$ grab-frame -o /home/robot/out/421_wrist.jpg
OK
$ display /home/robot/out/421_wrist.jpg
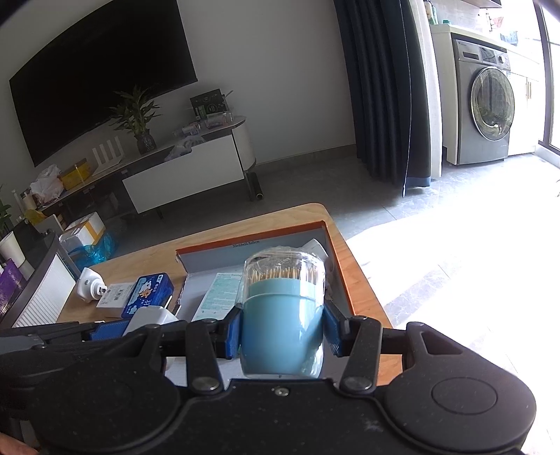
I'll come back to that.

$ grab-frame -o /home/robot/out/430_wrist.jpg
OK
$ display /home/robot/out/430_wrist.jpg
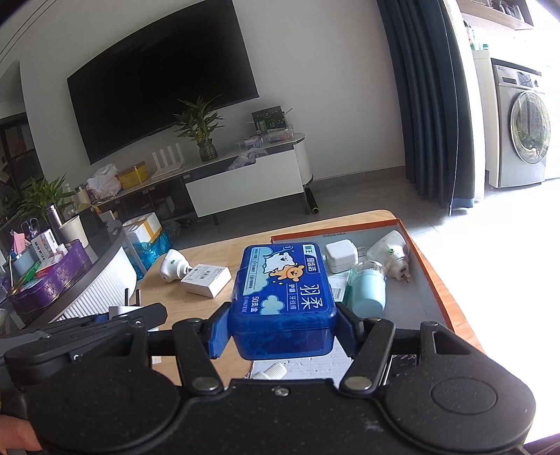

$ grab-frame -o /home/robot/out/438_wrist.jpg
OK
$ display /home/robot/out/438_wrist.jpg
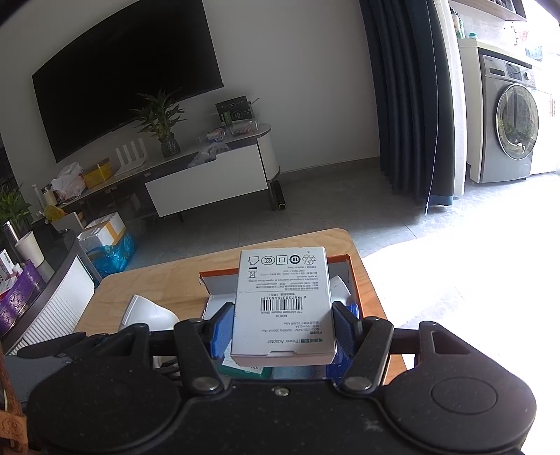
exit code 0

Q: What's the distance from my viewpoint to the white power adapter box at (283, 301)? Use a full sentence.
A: The picture puts the white power adapter box at (283, 301) at a depth of 5.1 in.
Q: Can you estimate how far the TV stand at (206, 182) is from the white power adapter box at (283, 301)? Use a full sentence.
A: Taking depth into account, the white power adapter box at (283, 301) and the TV stand at (206, 182) are 46.3 in apart.
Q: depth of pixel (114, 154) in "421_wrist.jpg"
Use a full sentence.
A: The range from the camera to pixel (114, 154) in "421_wrist.jpg" is 53.4 in.
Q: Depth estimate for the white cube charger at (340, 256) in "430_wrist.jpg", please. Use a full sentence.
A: The distance from the camera to the white cube charger at (340, 256) in "430_wrist.jpg" is 13.6 in.
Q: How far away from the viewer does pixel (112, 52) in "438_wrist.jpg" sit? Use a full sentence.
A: Pixel (112, 52) in "438_wrist.jpg" lies at roughly 39.3 in from the camera.
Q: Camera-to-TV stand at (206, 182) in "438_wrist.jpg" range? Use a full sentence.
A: From where the picture was taken, the TV stand at (206, 182) in "438_wrist.jpg" is about 47.1 in away.
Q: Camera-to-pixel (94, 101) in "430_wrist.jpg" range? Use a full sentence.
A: The picture puts pixel (94, 101) in "430_wrist.jpg" at a depth of 51.5 in.
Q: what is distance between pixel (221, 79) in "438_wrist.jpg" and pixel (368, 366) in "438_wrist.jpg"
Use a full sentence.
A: The 3D distance between pixel (221, 79) in "438_wrist.jpg" and pixel (368, 366) in "438_wrist.jpg" comes to 61.8 in.
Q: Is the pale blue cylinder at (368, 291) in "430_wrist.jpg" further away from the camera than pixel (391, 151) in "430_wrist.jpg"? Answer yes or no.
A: No.
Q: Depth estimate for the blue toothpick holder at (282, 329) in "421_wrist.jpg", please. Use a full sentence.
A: From where the picture was taken, the blue toothpick holder at (282, 329) in "421_wrist.jpg" is about 4.3 in away.
